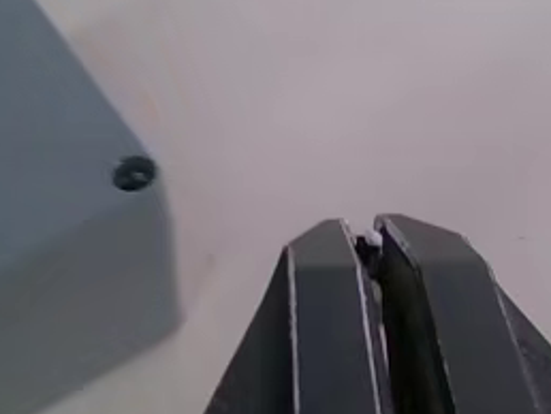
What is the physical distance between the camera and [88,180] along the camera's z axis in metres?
0.14

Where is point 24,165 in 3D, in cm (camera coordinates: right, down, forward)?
(-4.4, -0.7, 14.8)

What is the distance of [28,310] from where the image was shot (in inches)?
5.75

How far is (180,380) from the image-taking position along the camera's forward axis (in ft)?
0.60

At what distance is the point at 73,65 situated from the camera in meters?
0.16

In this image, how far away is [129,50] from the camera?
9.27 inches

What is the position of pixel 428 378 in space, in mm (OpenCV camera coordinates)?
(13, 14, 69)

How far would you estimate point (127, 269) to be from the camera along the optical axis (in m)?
0.16

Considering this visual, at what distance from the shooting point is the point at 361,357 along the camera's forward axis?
68 millimetres

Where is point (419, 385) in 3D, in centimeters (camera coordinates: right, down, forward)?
(1.2, 1.5, 7.0)

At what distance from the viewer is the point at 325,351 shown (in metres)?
0.07

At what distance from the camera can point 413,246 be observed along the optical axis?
0.08m
